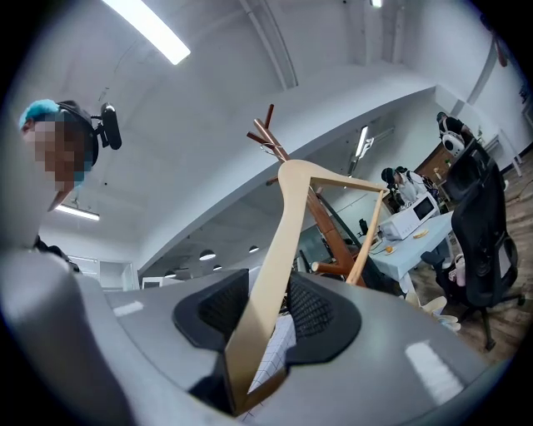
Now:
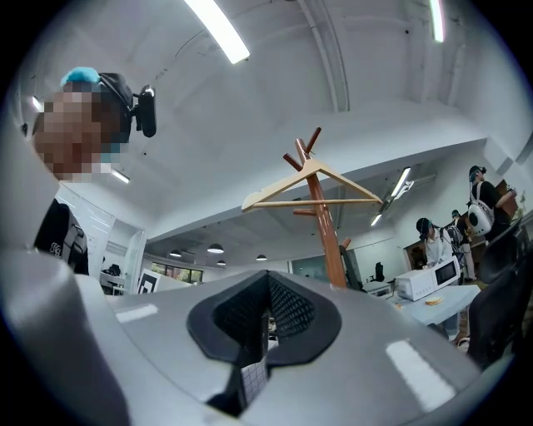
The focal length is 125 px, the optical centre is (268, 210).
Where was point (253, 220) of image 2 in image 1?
[233, 215]
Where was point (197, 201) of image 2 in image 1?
[173, 213]
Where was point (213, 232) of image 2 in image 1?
[199, 240]
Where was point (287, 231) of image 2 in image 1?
[269, 216]
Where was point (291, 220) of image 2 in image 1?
[269, 204]
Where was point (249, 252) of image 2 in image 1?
[240, 247]
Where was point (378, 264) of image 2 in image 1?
[361, 220]
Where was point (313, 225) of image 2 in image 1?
hidden
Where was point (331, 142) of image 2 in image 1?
[287, 118]
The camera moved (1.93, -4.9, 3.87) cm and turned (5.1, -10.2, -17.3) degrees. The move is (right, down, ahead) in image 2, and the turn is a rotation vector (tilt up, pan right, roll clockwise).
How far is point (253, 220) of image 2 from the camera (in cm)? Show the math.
In image 1: (233, 215)
Lens distortion: small
With the camera's turn undone = (233, 215) rotated by (-5.1, 10.2, 17.3) degrees = (254, 219)
Disparity in x = 254 - 253 = 1 px, too small to triangulate
Depth ≈ 459.0 cm
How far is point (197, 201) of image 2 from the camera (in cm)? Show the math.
In image 1: (173, 213)
Lens distortion: too large to triangulate
Depth ≈ 218.4 cm
